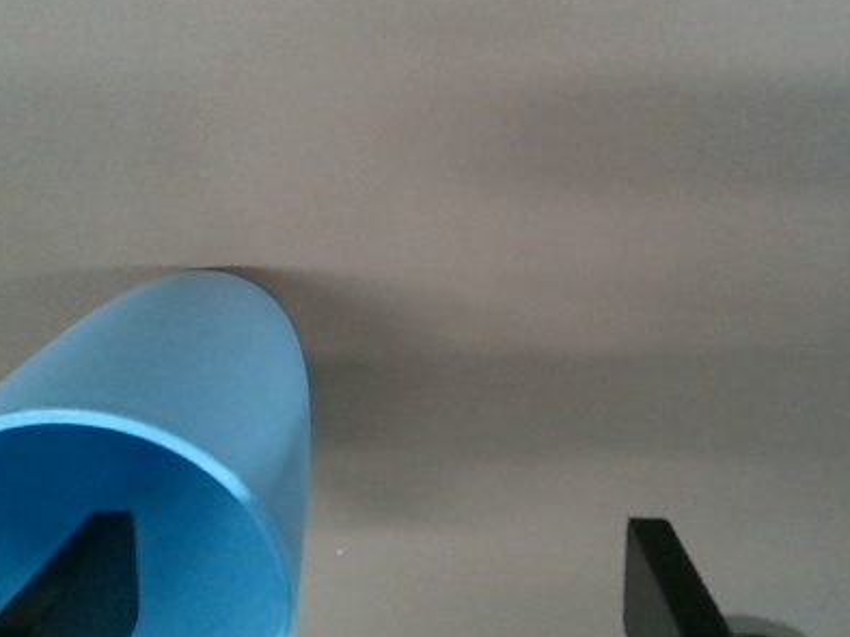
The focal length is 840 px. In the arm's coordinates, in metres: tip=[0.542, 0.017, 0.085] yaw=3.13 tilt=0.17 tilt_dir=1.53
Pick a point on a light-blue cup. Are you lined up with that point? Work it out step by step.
Light-blue cup: pixel (162, 411)
Where the gripper would land: (405, 348)
Offset right in the image ≈ -0.040 m
Offset up in the image ≈ 0.031 m (measured parallel to the ground, though from here the point appears below the landing spot)
Image right, in the arm's axes = (cos(yaw), sin(yaw)) = (cos(3.13), sin(3.13)) = (-1.000, 0.012)
Image up, in the arm's axes = (-sin(yaw), cos(yaw)) = (-0.012, -1.000)
Move = offset right * image right + offset up * image up = -0.040 * (-1.000, 0.012) + 0.031 * (-0.012, -1.000) = (0.040, -0.031) m
Target = tip + move = (0.542, 0.017) + (0.040, -0.031) = (0.582, -0.014) m
Length of the move = sqrt(0.040^2 + (-0.031)^2) = 0.051 m
Lined up (within 0.02 m)? 0.051 >= 0.02, so no
